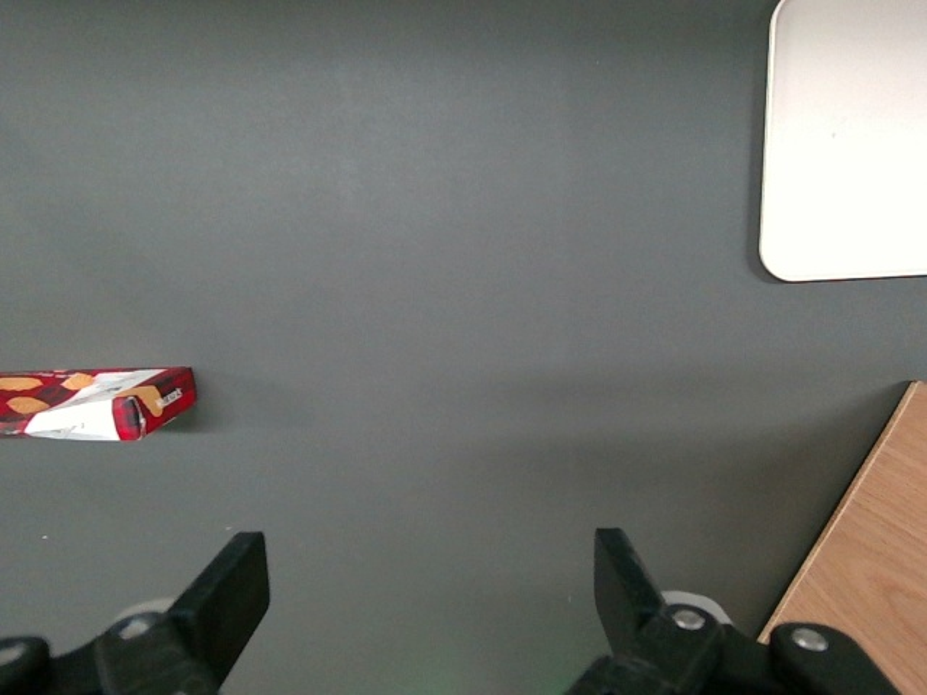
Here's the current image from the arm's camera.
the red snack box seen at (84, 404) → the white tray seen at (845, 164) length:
735 mm
